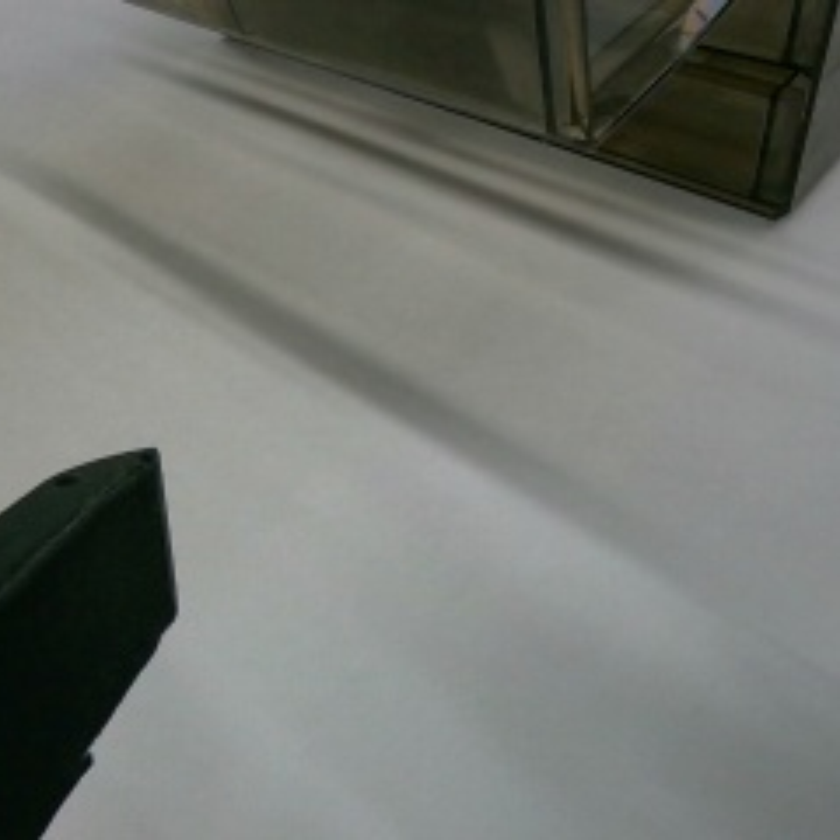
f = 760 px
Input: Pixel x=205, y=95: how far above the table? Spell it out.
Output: Zero centimetres.
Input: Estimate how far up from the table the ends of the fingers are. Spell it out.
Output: Three centimetres.
